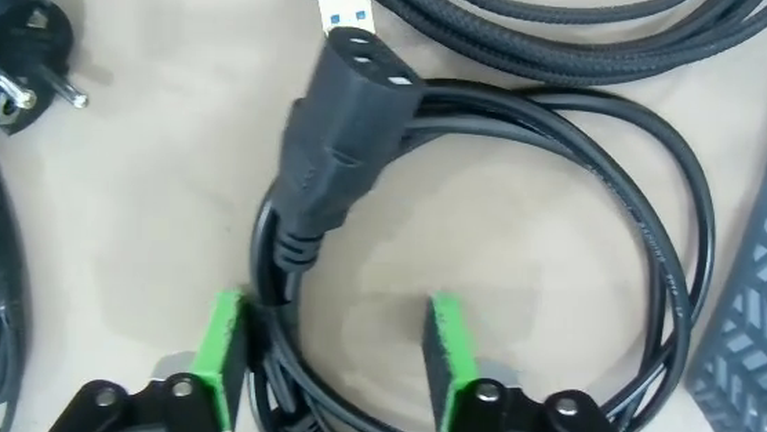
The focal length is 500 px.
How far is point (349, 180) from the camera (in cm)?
9.7
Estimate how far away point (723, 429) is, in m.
0.154
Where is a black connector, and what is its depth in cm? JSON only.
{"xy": [345, 129], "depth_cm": 9.0}
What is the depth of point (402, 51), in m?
0.128
